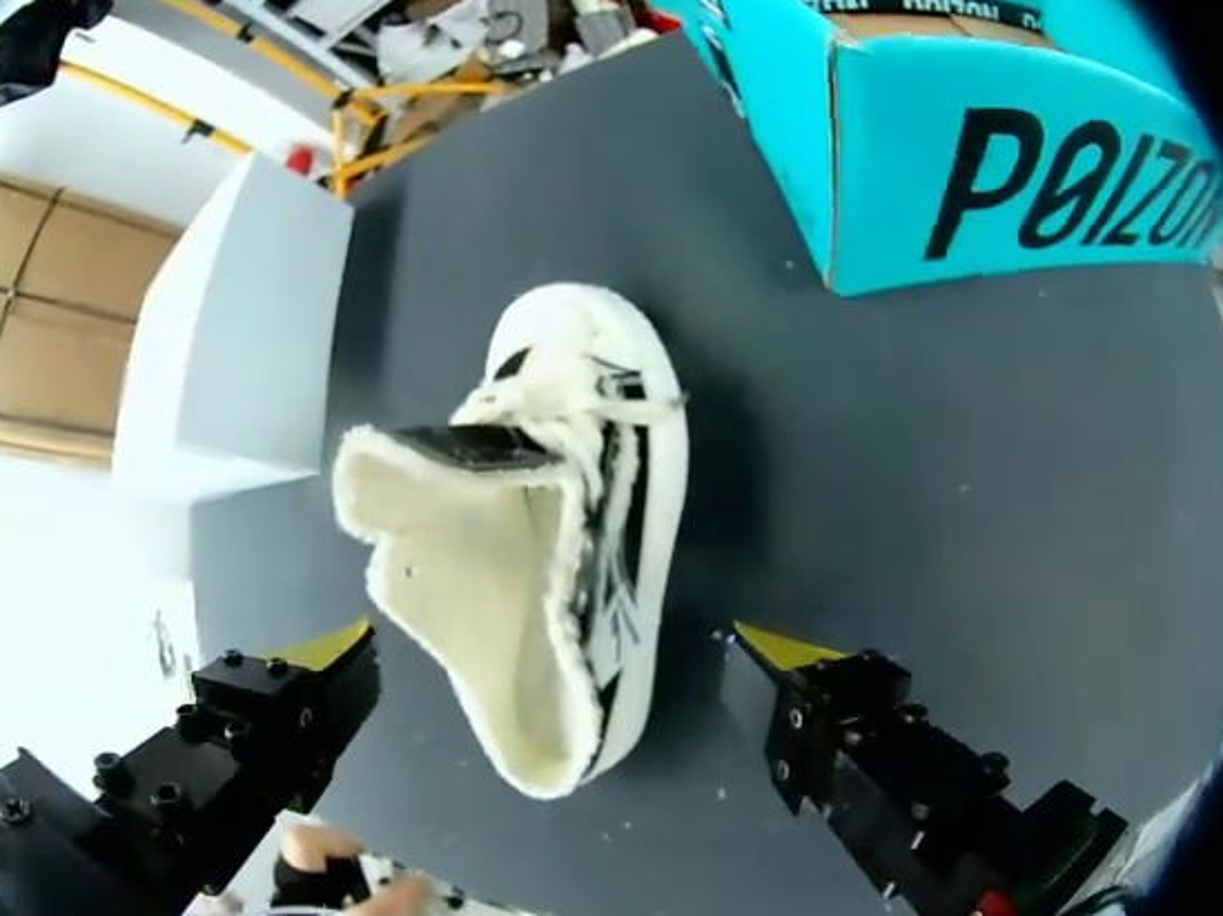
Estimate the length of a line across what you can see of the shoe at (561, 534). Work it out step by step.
Real size: about 15.4 cm
Edge pixels: (416, 641), (688, 442)
Size in pixels = sqrt((688 - 416)^2 + (641 - 442)^2) = 337 px
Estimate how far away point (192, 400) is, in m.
0.268
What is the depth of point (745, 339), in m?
0.223
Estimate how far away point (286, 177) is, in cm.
33.9
